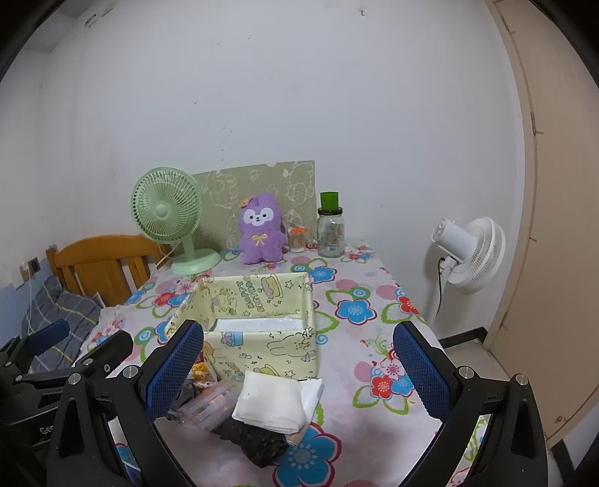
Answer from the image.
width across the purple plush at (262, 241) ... 12.6 cm
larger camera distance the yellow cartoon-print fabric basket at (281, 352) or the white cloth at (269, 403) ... the yellow cartoon-print fabric basket
